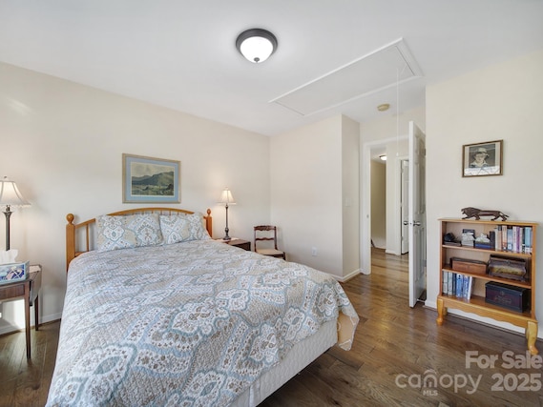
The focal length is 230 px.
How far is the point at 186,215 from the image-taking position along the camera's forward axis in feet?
9.39

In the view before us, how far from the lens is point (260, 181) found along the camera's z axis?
13.9 feet

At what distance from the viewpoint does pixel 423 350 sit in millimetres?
1922

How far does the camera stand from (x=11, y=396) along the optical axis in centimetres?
135

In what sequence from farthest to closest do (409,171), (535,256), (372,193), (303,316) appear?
1. (372,193)
2. (409,171)
3. (535,256)
4. (303,316)

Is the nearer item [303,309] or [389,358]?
[303,309]

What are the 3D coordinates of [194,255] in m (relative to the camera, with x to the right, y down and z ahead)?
(-0.72, 0.48, 2.04)

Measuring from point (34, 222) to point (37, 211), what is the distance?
11cm

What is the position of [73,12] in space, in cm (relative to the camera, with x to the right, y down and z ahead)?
(-137, -132, 148)

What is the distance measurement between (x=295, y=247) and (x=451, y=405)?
2746 millimetres

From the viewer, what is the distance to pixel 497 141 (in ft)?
7.48

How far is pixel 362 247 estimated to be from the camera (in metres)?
3.86

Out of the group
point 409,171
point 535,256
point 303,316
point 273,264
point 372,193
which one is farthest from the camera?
point 372,193

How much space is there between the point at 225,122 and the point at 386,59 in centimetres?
234

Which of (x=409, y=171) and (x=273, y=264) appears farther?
(x=409, y=171)

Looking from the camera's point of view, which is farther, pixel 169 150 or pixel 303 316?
pixel 169 150

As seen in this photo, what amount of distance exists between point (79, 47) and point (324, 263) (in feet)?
12.5

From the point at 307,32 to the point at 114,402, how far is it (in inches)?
93.8

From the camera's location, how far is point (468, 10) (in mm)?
1662

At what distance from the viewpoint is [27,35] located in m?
1.67

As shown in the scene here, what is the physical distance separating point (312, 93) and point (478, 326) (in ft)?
9.74

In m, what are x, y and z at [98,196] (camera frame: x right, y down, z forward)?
(-1.99, -0.07, 2.47)

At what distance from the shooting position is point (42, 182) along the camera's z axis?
84.0 inches
